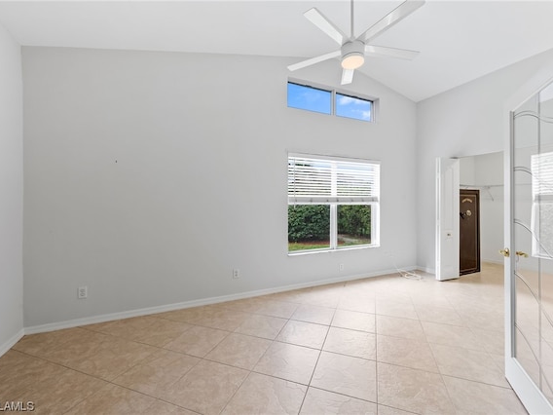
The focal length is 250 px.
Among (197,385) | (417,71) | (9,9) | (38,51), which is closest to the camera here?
(197,385)

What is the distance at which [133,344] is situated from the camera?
7.55 ft

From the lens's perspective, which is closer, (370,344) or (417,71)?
(370,344)

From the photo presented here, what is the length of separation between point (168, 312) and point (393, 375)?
96.8 inches

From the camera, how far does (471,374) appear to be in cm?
182

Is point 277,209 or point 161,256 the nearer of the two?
point 161,256

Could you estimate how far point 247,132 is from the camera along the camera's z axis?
135 inches

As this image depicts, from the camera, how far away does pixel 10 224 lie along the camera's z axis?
91.4 inches

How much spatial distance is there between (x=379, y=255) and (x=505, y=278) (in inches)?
106

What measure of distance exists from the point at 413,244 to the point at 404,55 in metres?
3.60

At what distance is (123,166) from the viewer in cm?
284

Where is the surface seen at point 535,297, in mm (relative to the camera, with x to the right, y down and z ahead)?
(1592, 552, 1485)

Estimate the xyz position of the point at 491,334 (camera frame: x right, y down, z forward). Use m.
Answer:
(2.11, 1.25, 2.39)

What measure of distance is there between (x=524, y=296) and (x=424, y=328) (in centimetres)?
112

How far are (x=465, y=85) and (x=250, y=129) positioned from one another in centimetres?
366

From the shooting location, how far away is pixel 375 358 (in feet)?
6.68

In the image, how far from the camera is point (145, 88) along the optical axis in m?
2.93

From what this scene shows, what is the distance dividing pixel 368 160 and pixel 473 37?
6.62 ft

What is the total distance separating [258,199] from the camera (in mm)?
3502

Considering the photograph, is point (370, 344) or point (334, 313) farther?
point (334, 313)

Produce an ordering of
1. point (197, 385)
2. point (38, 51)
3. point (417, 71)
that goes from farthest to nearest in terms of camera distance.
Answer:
point (417, 71) → point (38, 51) → point (197, 385)

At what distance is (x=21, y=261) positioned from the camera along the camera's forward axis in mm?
2490

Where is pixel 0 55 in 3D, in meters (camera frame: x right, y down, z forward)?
(-2.39, -1.32, 2.21)
